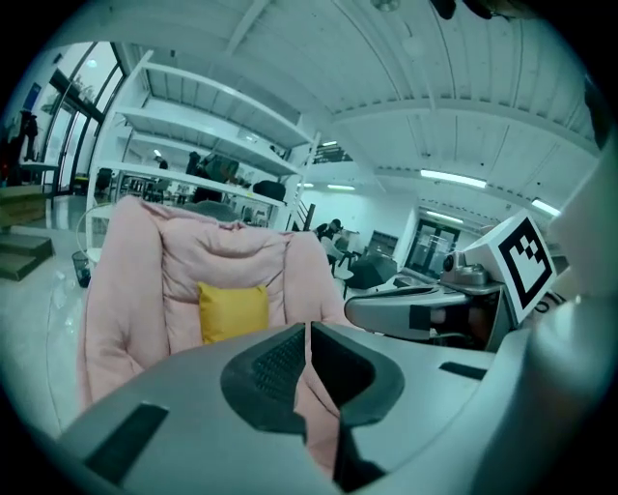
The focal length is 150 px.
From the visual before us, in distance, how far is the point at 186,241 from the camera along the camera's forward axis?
0.949 feet

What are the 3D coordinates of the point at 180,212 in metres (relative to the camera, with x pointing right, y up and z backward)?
(-0.343, 0.097, -0.310)

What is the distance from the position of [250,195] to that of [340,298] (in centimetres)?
128.6

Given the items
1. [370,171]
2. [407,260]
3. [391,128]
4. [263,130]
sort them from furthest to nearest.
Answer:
[407,260], [370,171], [391,128], [263,130]

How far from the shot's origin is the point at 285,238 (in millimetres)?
519

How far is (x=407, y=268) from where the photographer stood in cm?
519.6

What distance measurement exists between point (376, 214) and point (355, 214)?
2.385ft

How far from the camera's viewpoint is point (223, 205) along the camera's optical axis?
1723mm

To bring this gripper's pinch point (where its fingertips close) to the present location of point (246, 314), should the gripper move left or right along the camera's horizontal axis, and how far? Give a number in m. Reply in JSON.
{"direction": "left", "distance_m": 0.150}

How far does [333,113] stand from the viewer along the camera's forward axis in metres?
2.08

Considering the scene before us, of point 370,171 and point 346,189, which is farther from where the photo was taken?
point 346,189

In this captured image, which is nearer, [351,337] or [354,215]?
[351,337]

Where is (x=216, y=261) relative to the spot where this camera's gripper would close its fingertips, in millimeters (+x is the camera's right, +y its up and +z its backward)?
(-243, 20, -228)

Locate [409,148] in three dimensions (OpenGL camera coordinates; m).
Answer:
(2.007, 1.991, -2.218)

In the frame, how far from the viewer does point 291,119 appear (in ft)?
7.04

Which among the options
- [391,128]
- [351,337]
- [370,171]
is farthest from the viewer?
[370,171]

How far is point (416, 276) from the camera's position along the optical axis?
193.35 inches

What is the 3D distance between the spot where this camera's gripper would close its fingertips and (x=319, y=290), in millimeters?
362

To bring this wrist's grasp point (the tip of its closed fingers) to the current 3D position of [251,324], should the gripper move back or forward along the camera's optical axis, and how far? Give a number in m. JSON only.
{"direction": "forward", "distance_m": 0.195}

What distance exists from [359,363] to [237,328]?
30.6 cm

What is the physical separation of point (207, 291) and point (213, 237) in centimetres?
14.1

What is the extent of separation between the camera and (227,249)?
1.168 ft

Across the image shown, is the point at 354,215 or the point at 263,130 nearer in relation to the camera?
the point at 263,130

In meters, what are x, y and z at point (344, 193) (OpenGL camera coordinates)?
(1.337, 2.065, -5.227)

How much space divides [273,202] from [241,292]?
1.35m

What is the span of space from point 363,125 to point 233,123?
87.26 inches

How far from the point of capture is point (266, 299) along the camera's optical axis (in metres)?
0.38
